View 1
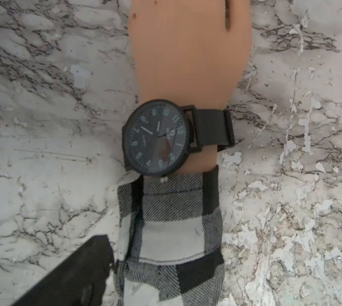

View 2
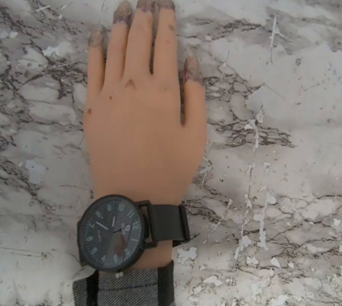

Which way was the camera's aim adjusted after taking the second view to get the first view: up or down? down
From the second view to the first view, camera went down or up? down
